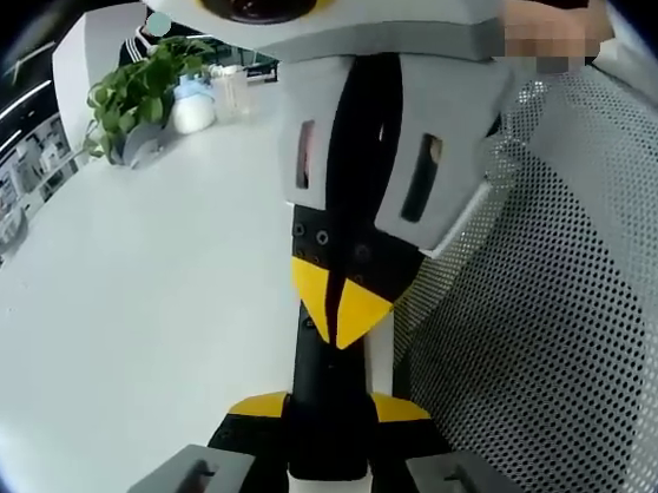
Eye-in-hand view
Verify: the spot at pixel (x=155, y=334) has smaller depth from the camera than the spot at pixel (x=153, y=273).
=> yes
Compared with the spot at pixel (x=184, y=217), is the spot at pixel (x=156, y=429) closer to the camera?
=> yes
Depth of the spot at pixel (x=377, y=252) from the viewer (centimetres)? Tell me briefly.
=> Maybe 9.7 cm.
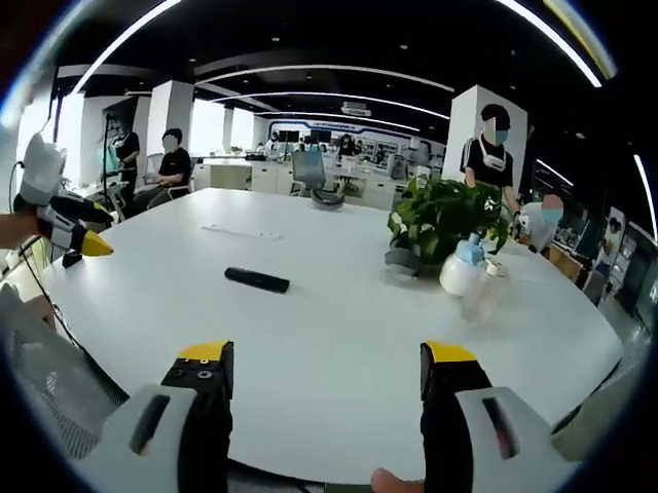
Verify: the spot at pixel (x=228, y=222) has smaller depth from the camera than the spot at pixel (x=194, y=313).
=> no
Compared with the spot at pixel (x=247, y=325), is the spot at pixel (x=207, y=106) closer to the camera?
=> no
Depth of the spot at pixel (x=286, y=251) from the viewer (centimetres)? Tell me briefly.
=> Maybe 61.0 cm.
